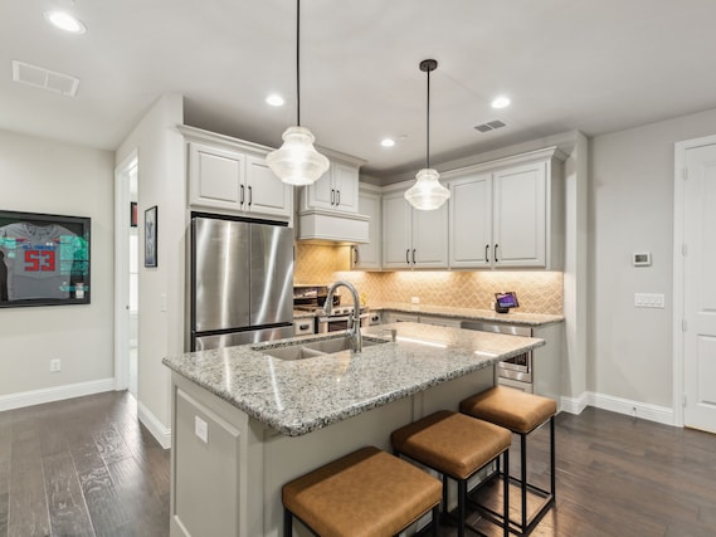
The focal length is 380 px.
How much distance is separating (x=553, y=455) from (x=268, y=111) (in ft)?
10.7

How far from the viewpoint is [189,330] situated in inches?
119

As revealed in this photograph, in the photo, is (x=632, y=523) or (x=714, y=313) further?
(x=714, y=313)

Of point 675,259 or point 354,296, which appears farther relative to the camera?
point 675,259

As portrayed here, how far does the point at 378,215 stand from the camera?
17.4 feet

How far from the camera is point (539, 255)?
3778mm

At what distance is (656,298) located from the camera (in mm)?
3605

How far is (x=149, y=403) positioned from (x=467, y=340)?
2.80 m

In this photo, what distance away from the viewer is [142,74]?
2.66 meters

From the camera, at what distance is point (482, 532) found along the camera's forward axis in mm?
1994

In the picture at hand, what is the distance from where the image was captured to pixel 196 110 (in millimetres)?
3250

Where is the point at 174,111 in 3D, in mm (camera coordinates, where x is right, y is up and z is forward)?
(-1432, 1224, 2931)

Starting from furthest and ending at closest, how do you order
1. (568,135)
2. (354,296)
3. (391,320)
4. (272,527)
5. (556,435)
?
(391,320)
(568,135)
(556,435)
(354,296)
(272,527)

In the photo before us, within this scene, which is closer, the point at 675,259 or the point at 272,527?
the point at 272,527

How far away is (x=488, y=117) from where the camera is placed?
3496mm

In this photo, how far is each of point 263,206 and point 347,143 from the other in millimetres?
1279

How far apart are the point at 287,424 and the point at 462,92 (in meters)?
2.83

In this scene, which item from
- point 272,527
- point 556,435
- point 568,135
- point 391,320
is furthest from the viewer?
point 391,320

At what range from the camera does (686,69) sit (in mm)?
2667

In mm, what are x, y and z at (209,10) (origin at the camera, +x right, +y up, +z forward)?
(-799, 1385, 2025)

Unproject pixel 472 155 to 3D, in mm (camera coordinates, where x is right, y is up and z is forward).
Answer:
(1383, 1371, 4616)

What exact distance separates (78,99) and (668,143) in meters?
5.14

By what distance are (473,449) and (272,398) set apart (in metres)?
0.93
